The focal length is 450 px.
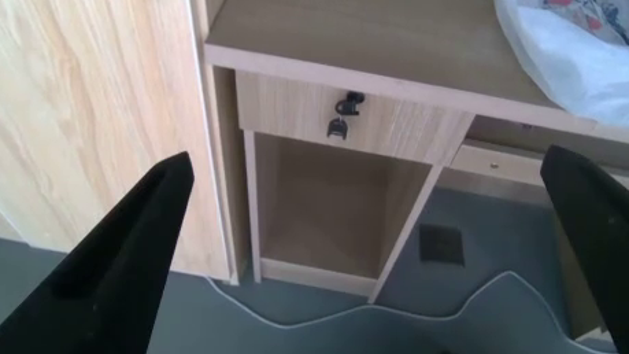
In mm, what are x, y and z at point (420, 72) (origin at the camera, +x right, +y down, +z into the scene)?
(119, -120, 522)

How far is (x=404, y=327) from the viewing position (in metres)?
1.03

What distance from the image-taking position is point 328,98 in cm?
55.7

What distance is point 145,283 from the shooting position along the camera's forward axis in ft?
0.32

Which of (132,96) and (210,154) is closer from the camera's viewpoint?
(132,96)

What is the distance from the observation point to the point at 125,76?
56.4 cm

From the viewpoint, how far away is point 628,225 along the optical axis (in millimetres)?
93

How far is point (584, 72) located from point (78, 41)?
1.843 ft

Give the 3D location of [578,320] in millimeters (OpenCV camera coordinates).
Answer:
(617, 336, 1055)

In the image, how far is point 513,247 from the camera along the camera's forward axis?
1186mm

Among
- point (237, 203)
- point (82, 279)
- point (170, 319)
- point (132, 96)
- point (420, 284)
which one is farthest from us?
point (420, 284)

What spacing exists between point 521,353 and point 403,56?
0.82 meters

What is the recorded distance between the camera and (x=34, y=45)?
1.792ft

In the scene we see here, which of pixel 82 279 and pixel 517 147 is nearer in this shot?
pixel 82 279

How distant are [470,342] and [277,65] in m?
0.82

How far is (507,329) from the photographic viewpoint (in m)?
1.06

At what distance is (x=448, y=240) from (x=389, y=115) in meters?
0.69

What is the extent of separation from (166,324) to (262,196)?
39.0 cm

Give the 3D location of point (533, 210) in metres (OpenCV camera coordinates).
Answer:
(0.610, 0.094, 1.266)

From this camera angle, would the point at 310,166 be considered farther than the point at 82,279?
Yes

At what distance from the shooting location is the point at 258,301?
3.388 ft

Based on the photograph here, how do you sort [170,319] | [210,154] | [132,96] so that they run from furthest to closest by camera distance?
[170,319], [210,154], [132,96]

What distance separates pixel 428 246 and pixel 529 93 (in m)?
0.70
